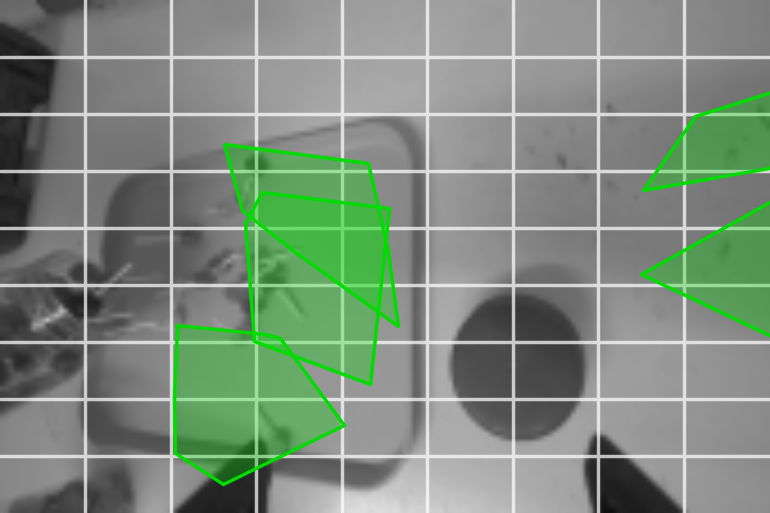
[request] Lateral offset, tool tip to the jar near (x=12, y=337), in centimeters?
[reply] 25.7 centimetres left
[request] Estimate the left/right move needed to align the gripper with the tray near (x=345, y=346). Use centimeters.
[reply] 5.1 centimetres left
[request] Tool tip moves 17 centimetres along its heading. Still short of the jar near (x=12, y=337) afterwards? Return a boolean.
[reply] false
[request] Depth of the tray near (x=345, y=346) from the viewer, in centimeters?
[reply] 23.3 centimetres
